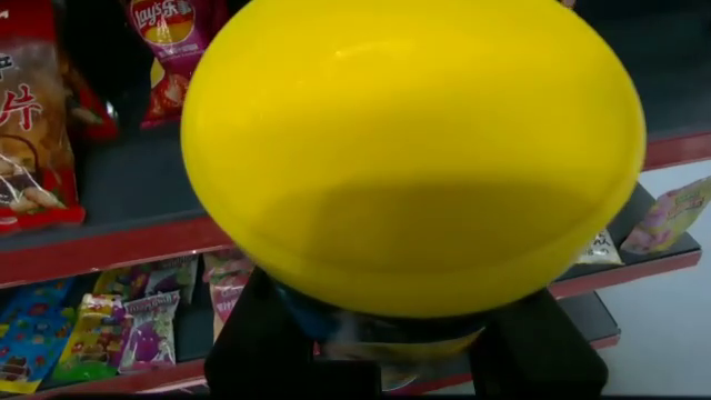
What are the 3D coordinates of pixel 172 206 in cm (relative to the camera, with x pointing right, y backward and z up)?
(-20.0, -39.2, 0.1)

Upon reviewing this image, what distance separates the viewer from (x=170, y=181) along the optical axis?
16.47 inches

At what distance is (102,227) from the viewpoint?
14.89 inches

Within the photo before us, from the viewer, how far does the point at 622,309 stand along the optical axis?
1233mm

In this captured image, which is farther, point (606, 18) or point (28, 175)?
point (606, 18)

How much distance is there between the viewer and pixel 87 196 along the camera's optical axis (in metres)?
0.410

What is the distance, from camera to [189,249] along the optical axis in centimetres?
39.2

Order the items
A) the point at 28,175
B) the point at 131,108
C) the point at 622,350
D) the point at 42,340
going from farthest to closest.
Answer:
the point at 622,350
the point at 42,340
the point at 131,108
the point at 28,175

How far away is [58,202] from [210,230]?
0.535ft

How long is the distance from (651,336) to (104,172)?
1555 mm

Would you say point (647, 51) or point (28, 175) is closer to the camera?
point (28, 175)

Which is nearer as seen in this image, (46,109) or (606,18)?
(46,109)

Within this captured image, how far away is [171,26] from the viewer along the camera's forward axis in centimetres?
43.1

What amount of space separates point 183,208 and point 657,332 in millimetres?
1492

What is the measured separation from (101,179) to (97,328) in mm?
455

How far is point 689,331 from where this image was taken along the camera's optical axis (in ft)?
3.943

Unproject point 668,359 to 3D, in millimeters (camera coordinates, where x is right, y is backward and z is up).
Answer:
(995, -1150, -486)

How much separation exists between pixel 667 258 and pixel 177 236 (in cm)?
99.4

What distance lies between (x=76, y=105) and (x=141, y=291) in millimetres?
444

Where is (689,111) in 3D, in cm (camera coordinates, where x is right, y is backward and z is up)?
(42.6, -46.0, 12.2)

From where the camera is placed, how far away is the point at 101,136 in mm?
483

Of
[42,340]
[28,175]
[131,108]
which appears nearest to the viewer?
[28,175]

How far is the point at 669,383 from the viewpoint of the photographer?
1114 millimetres
